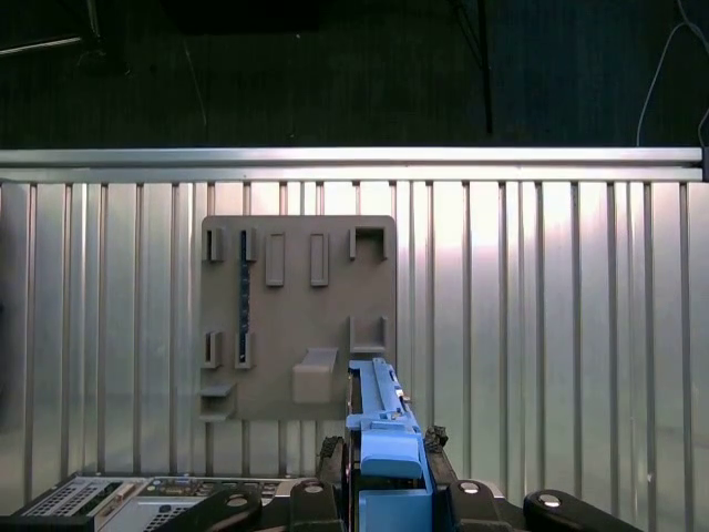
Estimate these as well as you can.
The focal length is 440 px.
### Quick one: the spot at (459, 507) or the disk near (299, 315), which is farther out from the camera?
disk near (299, 315)

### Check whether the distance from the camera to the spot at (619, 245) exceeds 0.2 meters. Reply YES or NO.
YES

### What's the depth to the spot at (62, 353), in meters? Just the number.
0.471

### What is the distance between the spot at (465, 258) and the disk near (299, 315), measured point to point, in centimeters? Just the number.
18.7

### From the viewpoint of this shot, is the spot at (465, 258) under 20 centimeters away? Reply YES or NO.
NO

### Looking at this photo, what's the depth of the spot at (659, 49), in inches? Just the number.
51.8

